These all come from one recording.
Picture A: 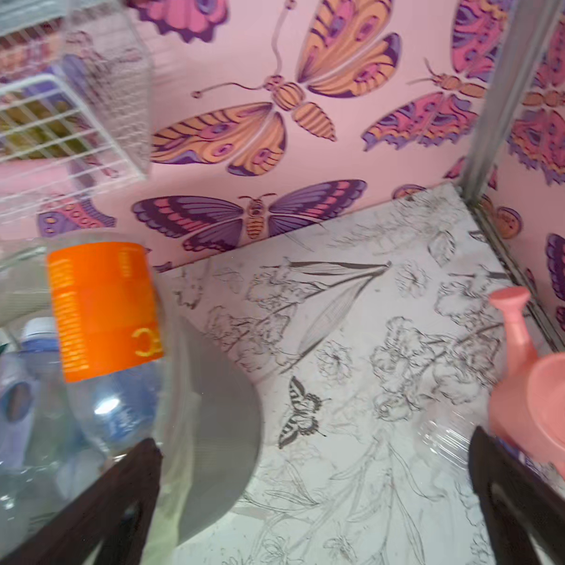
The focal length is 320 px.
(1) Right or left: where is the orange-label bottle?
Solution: Left
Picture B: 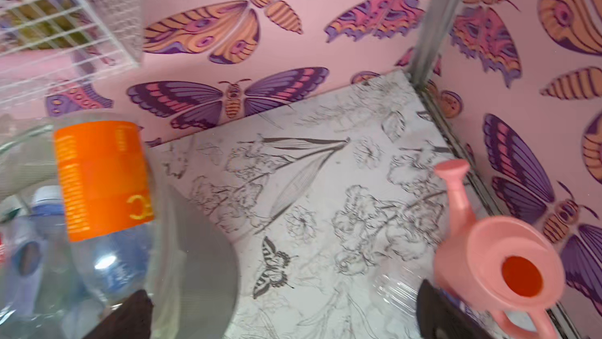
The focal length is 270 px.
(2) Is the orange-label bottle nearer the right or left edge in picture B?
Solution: Left
